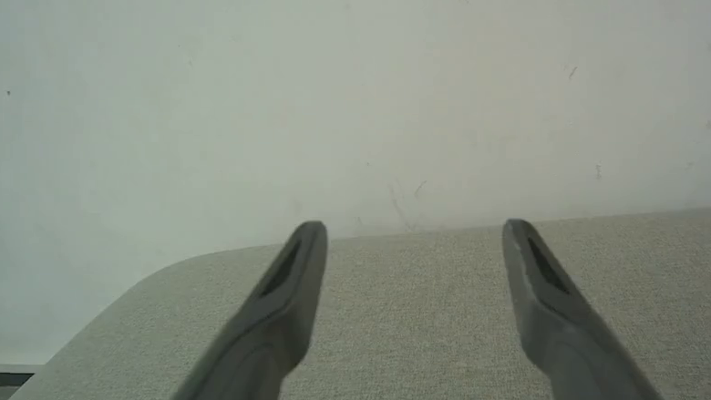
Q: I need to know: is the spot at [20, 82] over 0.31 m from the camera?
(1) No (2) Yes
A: (2) Yes
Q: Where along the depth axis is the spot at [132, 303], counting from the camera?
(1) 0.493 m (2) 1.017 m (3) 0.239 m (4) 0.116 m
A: (1) 0.493 m
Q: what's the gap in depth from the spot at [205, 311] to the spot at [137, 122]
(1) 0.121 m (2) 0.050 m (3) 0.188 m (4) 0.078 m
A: (3) 0.188 m
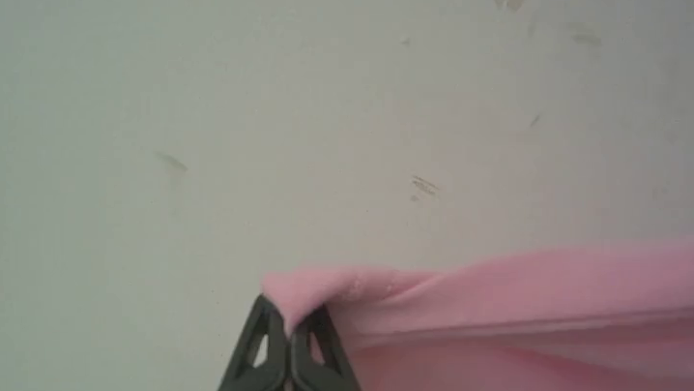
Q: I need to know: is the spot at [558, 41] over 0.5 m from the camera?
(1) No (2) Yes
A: (1) No
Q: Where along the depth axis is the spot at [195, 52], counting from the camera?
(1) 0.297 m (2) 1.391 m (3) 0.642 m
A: (1) 0.297 m
